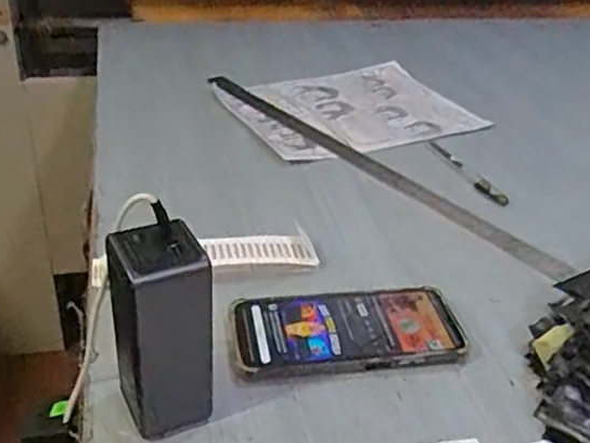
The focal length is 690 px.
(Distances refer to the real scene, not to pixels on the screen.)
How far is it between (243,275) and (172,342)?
17.3 centimetres

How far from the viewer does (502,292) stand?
0.574 metres

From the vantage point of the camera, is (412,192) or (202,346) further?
(412,192)

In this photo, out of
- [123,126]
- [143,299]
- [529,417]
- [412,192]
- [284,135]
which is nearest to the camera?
[143,299]

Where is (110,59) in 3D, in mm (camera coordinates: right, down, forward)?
(-316, -277, 1181)

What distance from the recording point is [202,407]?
17.48 inches

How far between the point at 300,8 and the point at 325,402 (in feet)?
3.124

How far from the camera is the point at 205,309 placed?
0.406 m

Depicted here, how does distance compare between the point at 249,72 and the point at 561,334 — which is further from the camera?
the point at 249,72

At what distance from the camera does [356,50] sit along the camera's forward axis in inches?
49.77

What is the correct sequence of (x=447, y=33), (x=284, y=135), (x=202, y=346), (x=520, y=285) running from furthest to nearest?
1. (x=447, y=33)
2. (x=284, y=135)
3. (x=520, y=285)
4. (x=202, y=346)

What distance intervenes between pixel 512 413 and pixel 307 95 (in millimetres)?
564

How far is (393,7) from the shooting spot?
1248mm

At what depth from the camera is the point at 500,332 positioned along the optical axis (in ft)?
1.764

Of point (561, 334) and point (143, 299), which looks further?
point (561, 334)

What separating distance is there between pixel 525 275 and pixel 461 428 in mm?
181

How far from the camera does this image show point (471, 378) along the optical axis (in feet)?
1.628

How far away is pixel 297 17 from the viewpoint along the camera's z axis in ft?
4.156

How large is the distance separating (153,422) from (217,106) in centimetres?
54.7

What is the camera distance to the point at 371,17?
49.30 inches

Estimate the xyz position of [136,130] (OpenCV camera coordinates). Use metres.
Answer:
(-0.269, -0.153, 1.168)

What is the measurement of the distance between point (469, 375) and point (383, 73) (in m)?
0.620

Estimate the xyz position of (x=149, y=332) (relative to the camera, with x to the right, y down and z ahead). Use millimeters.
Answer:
(-84, 64, 398)
